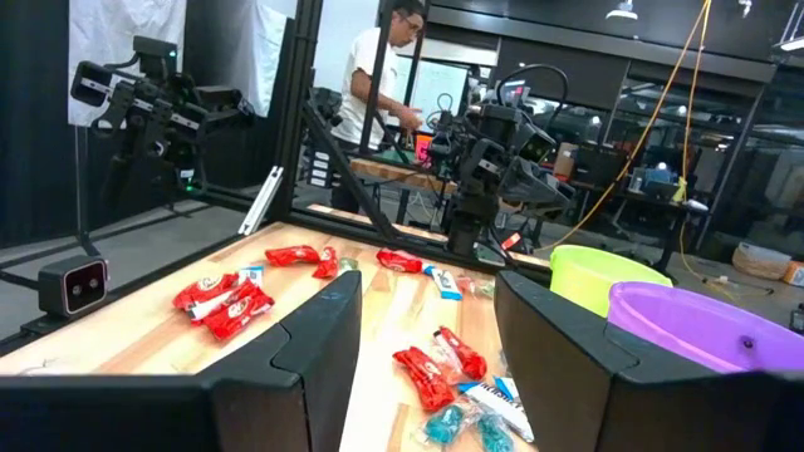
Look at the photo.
How far is the purple bucket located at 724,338 from the end of the gripper fingers?

around 0.439 meters

What is the separation between the fingertips and the red candy located at 436,396?

around 0.305 meters

